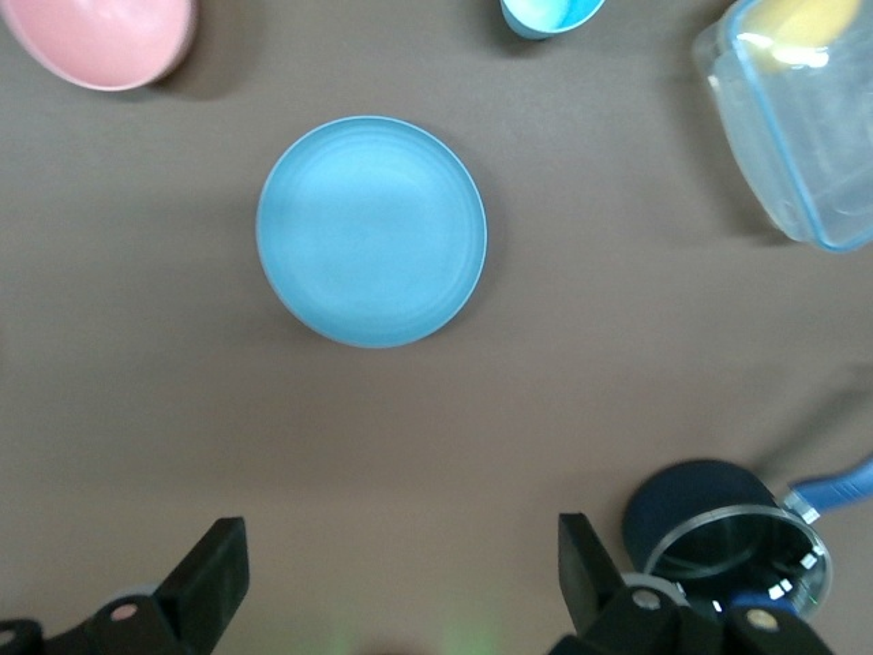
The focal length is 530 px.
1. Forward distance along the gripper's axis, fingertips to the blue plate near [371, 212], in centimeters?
Around 31.9 cm
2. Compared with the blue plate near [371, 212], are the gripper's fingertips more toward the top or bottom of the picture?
Bottom
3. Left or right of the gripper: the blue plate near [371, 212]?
Left
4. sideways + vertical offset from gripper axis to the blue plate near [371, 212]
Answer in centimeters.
Left by 4.6 cm, then up by 12.7 cm
